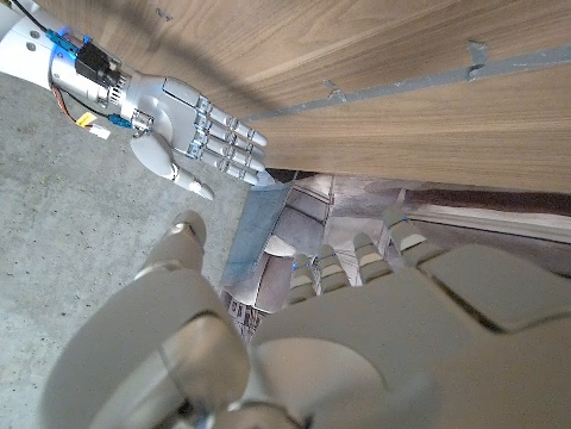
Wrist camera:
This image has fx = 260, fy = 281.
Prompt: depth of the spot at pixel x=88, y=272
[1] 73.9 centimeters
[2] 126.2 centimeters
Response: [1]

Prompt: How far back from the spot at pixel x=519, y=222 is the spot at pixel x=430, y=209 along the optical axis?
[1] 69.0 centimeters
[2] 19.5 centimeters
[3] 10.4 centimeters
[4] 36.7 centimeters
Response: [3]

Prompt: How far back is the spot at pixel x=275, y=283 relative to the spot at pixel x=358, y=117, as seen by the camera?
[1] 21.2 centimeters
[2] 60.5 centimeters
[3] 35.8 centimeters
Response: [3]

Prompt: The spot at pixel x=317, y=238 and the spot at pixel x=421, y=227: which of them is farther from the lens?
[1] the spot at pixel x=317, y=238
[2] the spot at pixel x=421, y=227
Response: [1]

